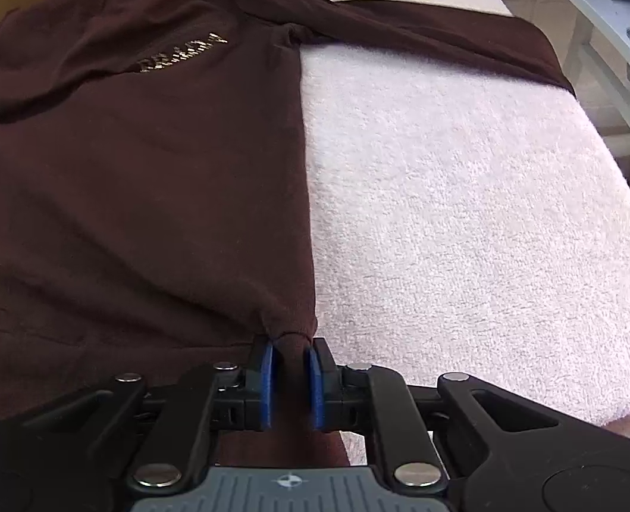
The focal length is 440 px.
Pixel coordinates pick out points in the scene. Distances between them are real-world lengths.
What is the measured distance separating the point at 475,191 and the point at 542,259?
48 millimetres

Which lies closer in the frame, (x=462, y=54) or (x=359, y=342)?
(x=359, y=342)

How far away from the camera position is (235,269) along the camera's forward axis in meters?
0.172

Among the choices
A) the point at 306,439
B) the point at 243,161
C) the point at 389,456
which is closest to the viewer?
the point at 389,456

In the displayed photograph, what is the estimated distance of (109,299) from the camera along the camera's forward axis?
17.4 cm

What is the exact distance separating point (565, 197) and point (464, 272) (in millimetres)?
73

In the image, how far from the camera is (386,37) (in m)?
0.272

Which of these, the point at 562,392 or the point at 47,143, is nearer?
the point at 562,392

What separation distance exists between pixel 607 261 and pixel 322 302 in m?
0.140

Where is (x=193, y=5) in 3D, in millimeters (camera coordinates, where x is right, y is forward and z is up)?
(-91, 288, 189)

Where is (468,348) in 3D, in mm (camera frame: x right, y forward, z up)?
(64, 174, -38)

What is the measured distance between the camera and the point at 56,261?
18.7 centimetres

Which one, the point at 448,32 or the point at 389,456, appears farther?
the point at 448,32

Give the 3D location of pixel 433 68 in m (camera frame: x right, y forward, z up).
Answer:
(0.079, 0.265, 0.122)

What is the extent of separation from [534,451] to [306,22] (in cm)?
30.2

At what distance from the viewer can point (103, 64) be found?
272 millimetres

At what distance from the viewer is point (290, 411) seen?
135 millimetres

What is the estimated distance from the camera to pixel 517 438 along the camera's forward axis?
0.210 ft

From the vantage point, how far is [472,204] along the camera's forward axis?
0.680 ft

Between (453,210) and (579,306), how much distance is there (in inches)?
3.04

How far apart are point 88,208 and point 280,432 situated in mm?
144

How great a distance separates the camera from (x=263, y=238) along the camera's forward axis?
181mm

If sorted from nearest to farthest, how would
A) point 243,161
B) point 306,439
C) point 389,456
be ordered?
point 389,456, point 306,439, point 243,161
